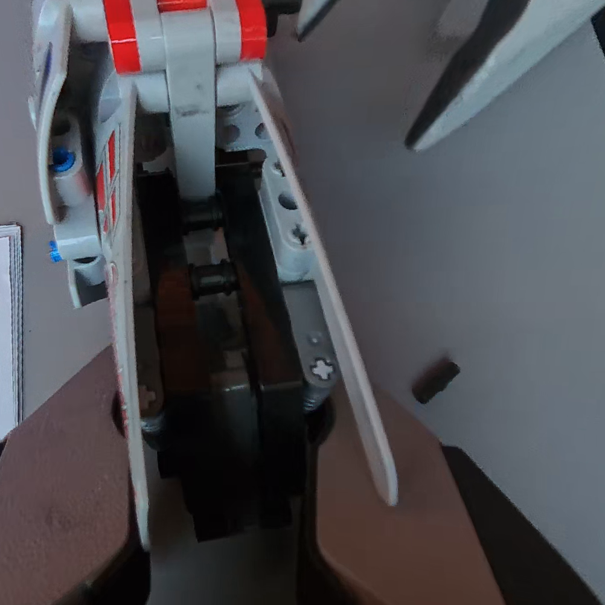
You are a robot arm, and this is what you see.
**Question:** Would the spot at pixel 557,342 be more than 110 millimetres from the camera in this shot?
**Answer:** yep

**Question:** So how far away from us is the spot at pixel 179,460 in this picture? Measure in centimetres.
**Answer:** 8 centimetres

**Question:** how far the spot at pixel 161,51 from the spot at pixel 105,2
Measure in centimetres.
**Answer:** 1 centimetre

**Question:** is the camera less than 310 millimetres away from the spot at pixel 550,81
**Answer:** yep

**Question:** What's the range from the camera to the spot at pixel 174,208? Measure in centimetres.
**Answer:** 10 centimetres

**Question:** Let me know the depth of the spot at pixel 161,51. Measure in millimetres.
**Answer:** 81 millimetres

